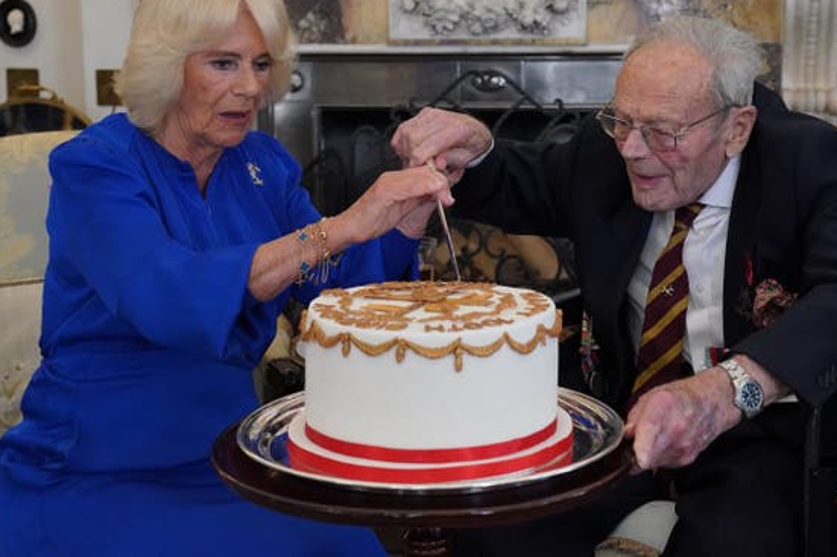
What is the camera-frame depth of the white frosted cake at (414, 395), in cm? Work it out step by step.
Edges: (288, 434), (574, 434)
Actual size across the line of sight ≈ 31.4 cm
Apparent size = 574 − 288 = 286 px
Focal length ≈ 1070 px
Depth = focal length × actual size / apparent size = 1070 × 31.4 / 286 = 117.5 cm
